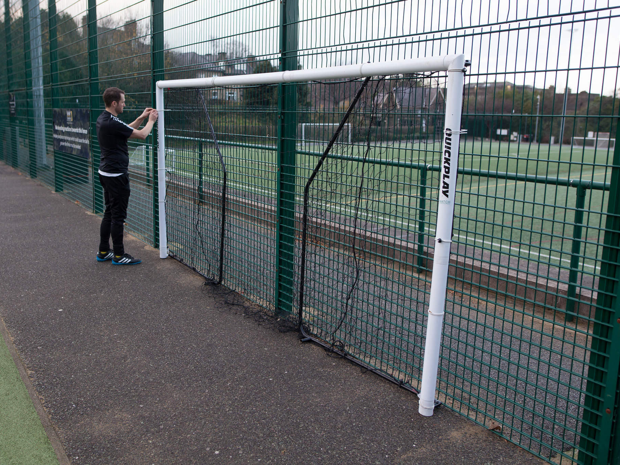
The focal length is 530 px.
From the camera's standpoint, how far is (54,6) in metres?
10.4

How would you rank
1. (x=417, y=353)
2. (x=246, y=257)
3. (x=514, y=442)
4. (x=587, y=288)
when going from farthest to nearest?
(x=246, y=257)
(x=417, y=353)
(x=514, y=442)
(x=587, y=288)

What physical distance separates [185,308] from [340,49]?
8.60ft

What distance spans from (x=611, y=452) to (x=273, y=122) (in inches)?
127

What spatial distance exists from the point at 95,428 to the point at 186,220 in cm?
327

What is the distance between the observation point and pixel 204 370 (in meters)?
3.68

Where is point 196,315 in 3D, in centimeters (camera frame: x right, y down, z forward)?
(-100, 73, 465)

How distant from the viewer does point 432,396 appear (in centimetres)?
313

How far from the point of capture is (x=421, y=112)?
3183mm

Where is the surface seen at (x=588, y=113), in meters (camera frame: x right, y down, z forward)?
(1.29, -0.55, 2.49)

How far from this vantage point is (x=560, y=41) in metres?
2.55

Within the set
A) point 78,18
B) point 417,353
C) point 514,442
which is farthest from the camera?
point 78,18

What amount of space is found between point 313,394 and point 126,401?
46.1 inches

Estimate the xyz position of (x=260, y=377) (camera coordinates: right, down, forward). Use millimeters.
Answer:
(-333, 980, 3586)

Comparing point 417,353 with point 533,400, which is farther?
point 417,353

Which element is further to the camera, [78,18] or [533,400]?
[78,18]

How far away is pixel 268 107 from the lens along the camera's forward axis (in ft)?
14.7

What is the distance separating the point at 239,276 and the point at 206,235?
731mm

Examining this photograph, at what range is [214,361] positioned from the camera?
381 centimetres

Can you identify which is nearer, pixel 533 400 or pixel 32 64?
pixel 533 400

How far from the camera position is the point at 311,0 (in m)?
4.03

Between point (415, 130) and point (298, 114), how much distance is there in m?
1.26

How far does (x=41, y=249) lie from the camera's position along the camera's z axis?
6690 mm
